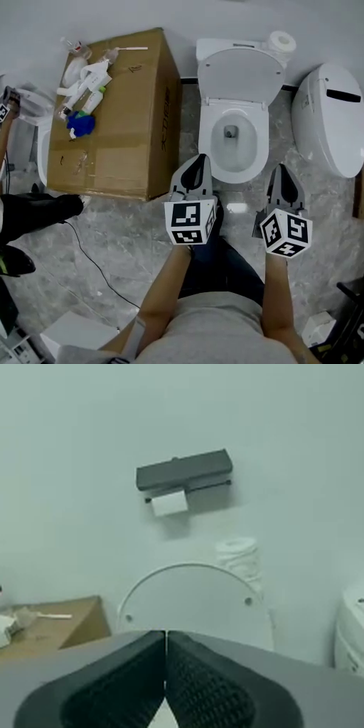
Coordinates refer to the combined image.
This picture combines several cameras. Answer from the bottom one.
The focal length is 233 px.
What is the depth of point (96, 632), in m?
0.76
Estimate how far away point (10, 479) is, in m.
0.82
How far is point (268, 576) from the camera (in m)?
0.77
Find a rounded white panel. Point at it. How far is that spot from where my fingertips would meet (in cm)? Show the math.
Where the fingertips would meet: pixel (151, 628), depth ~ 10.7 cm
Rounded white panel: pixel (199, 600), depth ~ 50.0 cm
Ahead = object depth - fingertip depth = 50.0 - 10.7 = 39.3 cm
Right of the fingertips ~ 7.9 cm
Down from the fingertips ~ 12.7 cm
Straight-line distance = sqrt(ahead**2 + right**2 + down**2) = sqrt(39.3**2 + 7.9**2 + 12.7**2) = 42.0 cm
